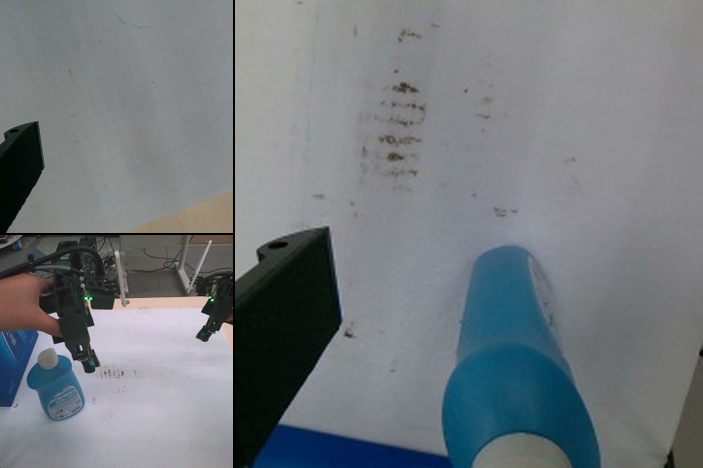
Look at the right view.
From where this photo was taken, how far away is the bottle at [519, 368] (inches)? Roughly is fine.
6 in
From where this photo was taken, how far away is pixel [670, 120] (inches)? Roughly is fine.
11 in
From where this photo was taken, how far away is pixel [544, 20] (inches)? Roughly is fine.
11 in
